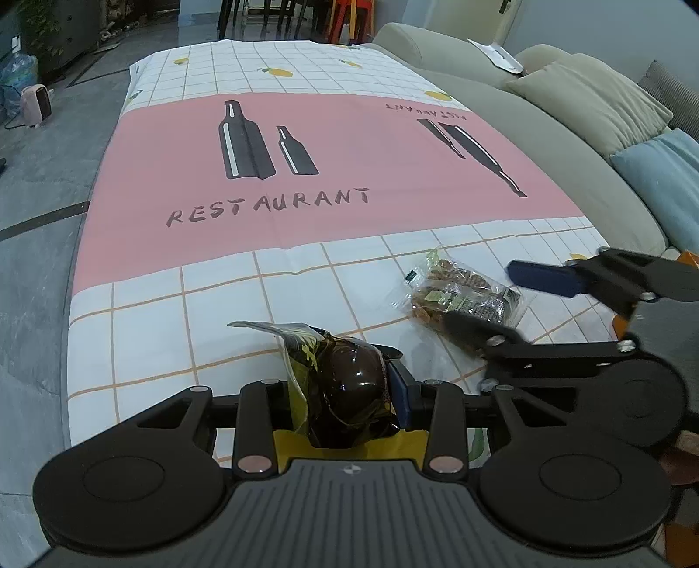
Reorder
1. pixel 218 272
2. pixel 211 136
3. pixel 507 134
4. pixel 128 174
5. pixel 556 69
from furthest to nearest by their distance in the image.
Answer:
pixel 556 69, pixel 507 134, pixel 211 136, pixel 128 174, pixel 218 272

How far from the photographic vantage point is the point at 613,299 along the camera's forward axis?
0.438 feet

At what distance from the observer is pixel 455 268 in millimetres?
216

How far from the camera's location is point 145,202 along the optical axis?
20.8 centimetres

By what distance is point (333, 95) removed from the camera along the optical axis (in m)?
0.397

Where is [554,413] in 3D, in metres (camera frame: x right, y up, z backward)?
(0.057, -0.034, -0.074)

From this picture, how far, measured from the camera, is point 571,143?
1.941 ft

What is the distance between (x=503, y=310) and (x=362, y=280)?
9.2 cm

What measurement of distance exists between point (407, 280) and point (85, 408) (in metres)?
0.213

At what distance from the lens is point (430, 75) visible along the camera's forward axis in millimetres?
648

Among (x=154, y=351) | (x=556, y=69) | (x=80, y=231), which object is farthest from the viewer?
(x=556, y=69)

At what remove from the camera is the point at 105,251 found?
0.176 meters

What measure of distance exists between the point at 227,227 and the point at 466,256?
18.2cm

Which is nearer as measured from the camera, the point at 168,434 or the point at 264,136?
the point at 168,434

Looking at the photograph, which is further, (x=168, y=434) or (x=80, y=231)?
(x=80, y=231)

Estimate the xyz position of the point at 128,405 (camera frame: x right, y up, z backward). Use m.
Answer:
(-0.112, -0.057, -0.129)

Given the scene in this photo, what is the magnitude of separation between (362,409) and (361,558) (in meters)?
0.086

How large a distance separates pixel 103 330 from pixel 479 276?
0.781ft

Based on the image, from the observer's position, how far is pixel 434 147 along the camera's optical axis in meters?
0.361

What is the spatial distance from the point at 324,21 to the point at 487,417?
10.229 feet

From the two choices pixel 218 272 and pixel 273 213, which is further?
pixel 273 213

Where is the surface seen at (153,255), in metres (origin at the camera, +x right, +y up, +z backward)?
(-0.128, 0.024, -0.183)

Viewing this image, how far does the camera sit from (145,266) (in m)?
0.177
